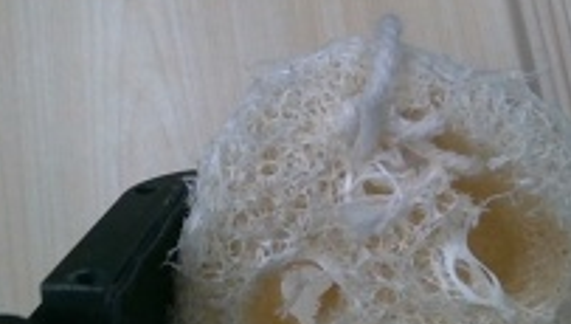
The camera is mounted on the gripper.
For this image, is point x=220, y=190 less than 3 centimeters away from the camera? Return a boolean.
false
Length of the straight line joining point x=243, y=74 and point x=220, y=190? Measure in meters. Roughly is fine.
Close to 0.17 meters.
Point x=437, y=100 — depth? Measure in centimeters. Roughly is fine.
I'd estimate 6 centimeters.
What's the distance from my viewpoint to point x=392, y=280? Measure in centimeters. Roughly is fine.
That's 6 centimeters.
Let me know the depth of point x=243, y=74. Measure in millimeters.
It's roughly 227 millimeters from the lens.
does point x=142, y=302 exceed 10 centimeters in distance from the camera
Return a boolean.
false
